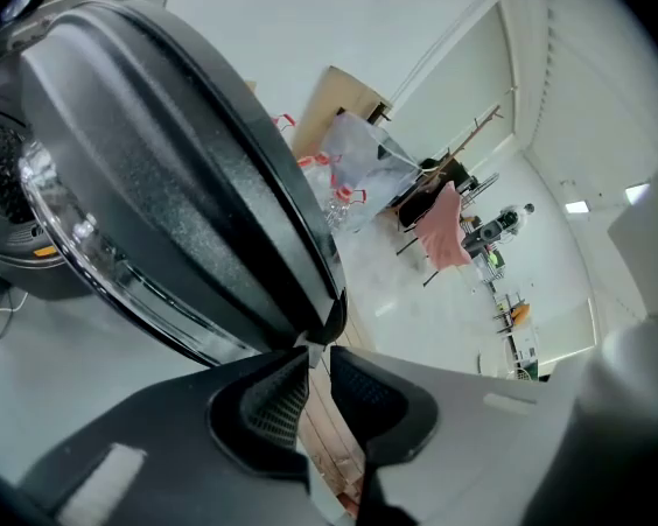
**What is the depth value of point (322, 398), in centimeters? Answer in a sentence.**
Measured from the camera, point (322, 398) is 66.3 cm away.

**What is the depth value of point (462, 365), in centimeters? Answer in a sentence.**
Measured from the camera, point (462, 365) is 168.7 cm away.

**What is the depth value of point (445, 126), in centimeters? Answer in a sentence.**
Measured from the camera, point (445, 126) is 162.8 cm away.

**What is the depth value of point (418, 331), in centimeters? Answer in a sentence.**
Measured from the camera, point (418, 331) is 152.4 cm away.

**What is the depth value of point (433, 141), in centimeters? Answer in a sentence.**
Measured from the camera, point (433, 141) is 185.9 cm away.

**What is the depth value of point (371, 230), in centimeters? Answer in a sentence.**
Measured from the camera, point (371, 230) is 176.6 cm away.

